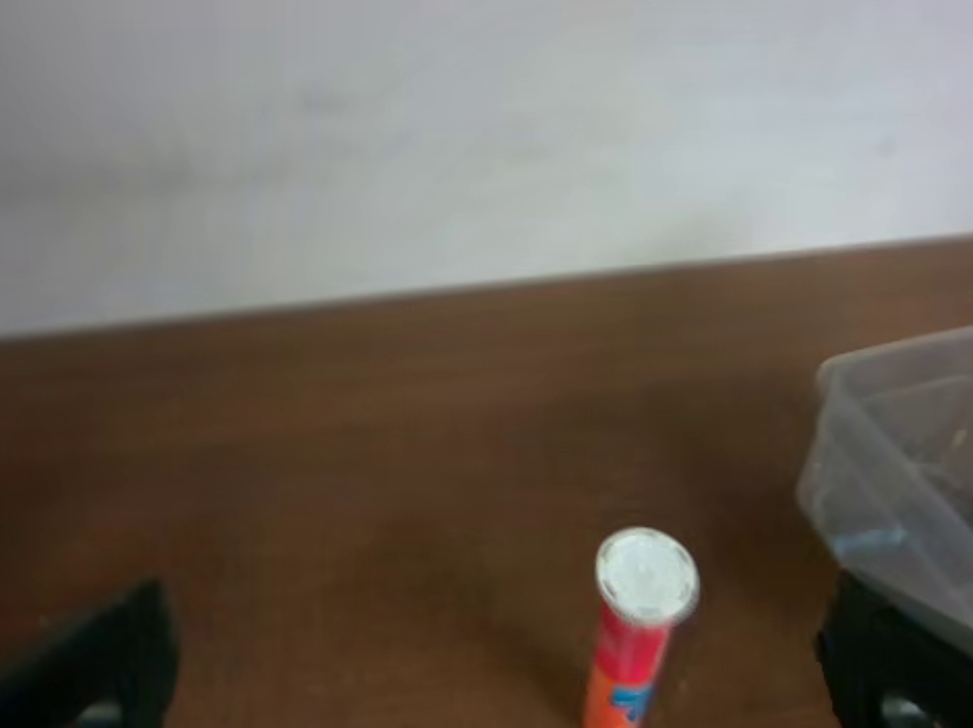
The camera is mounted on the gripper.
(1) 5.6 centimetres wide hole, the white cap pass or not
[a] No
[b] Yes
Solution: b
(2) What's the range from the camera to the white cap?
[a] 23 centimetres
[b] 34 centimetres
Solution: a
